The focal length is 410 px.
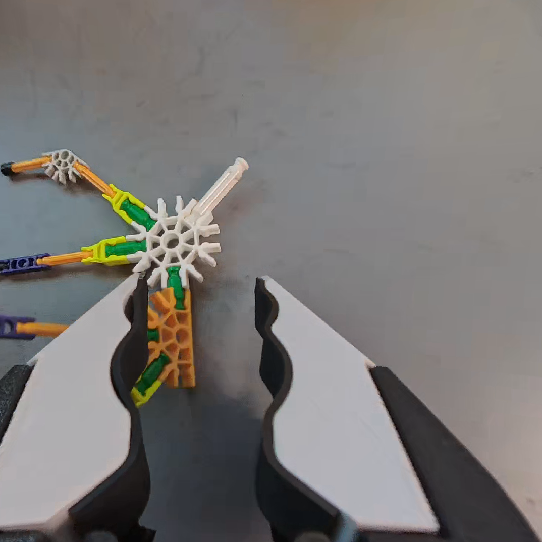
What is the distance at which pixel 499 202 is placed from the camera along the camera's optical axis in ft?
0.59

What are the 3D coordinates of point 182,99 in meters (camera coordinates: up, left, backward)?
(0.077, 0.042, -0.193)

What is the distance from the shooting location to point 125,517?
6.5cm

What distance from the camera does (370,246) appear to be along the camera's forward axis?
0.564 ft

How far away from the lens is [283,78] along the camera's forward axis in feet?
0.65

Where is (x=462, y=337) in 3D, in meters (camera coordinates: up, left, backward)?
(-0.026, -0.068, -0.161)

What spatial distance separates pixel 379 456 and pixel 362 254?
10.6 cm

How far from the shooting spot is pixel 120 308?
0.353 feet

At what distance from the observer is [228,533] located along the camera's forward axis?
0.434 ft

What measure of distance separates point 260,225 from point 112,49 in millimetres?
118

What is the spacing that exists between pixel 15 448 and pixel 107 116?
165 mm

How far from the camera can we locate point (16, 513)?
53 mm

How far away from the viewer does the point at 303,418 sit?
80 millimetres

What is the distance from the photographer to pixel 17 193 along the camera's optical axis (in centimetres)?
17.5

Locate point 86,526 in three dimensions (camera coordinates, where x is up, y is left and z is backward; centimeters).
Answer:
(-4.1, 2.9, -5.6)
